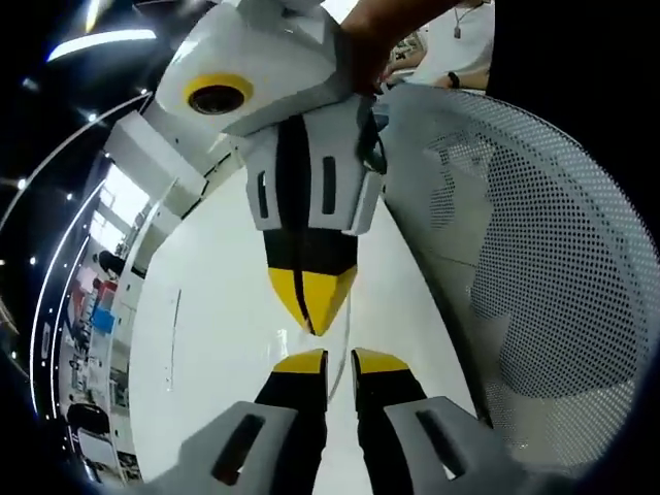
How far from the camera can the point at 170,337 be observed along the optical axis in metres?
0.43

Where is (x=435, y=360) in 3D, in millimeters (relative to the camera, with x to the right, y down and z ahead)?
(97, 108, 177)

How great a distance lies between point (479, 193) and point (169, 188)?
387.4cm

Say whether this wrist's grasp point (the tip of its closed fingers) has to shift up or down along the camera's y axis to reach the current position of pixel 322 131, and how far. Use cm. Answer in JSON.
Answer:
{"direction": "up", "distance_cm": 10.3}

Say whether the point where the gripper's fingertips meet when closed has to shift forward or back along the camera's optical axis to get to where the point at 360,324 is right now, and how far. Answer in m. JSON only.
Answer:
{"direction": "forward", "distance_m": 0.112}

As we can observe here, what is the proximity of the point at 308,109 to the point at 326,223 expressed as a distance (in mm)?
55

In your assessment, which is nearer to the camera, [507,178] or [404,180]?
[507,178]

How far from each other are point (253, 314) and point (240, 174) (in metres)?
0.57

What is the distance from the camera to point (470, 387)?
0.512 feet

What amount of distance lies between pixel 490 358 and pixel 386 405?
0.562ft

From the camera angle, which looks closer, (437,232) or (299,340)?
(437,232)

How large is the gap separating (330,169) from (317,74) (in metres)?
0.04

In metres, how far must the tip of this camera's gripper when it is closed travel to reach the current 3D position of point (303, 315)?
0.02

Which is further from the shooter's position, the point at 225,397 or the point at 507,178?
the point at 225,397

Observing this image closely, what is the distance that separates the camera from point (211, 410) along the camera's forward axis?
0.26 meters

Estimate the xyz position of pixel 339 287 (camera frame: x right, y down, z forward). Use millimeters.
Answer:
(2, 19, 111)

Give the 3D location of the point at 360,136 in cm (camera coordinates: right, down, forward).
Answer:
(1.0, -4.8, 8.4)

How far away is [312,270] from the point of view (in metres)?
0.11

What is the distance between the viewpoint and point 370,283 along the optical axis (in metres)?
0.26

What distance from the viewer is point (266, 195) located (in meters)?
0.11

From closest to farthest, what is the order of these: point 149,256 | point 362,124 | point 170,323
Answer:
1. point 362,124
2. point 170,323
3. point 149,256

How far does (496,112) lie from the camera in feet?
0.35

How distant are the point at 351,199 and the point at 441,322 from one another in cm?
17.0

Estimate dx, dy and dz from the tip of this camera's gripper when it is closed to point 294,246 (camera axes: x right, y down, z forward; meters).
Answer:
(-0.021, -0.052, -0.005)

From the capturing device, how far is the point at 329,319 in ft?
0.40

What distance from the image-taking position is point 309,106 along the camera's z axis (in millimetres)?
83

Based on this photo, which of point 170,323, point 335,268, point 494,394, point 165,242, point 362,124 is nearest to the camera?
point 362,124
